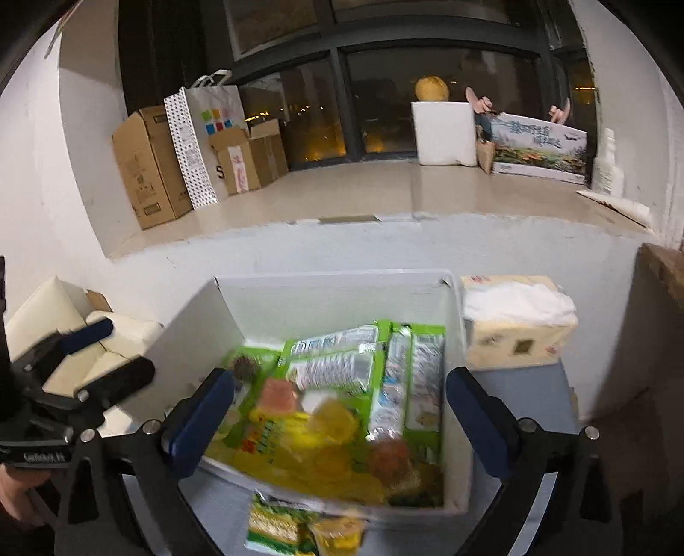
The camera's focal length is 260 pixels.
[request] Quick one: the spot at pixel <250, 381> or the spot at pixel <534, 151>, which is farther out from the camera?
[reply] The spot at pixel <534, 151>, by depth.
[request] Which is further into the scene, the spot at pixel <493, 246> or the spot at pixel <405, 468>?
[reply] The spot at pixel <493, 246>, it's more distant.
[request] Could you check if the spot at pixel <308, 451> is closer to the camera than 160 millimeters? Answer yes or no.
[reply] no
